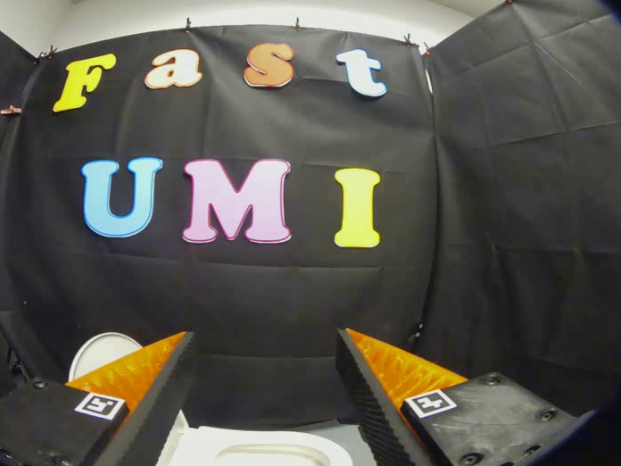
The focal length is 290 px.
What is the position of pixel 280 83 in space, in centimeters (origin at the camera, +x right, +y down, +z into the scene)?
(-9.5, -63.2, 92.5)

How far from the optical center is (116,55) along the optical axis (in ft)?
2.61

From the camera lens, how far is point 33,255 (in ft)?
2.51

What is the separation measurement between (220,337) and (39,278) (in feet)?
2.74

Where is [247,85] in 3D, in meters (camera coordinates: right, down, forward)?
(-0.218, -0.622, 0.908)

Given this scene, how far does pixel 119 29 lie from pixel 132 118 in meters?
0.70

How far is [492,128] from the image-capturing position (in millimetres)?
772

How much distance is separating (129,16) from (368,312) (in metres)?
1.95

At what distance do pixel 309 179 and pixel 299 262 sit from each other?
1.057ft

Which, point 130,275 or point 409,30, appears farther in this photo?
point 409,30

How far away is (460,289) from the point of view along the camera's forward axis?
947mm

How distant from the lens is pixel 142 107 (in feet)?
2.77

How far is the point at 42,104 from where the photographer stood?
728 millimetres

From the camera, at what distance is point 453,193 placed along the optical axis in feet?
3.25

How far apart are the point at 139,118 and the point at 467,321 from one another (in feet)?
4.90

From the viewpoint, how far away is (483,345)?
0.80 m

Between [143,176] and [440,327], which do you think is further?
[440,327]

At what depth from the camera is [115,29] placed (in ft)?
2.61

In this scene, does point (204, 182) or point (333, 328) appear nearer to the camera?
point (204, 182)

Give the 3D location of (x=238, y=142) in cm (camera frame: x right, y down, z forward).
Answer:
(-24.1, -35.4, 91.6)

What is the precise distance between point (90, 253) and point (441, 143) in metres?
1.44
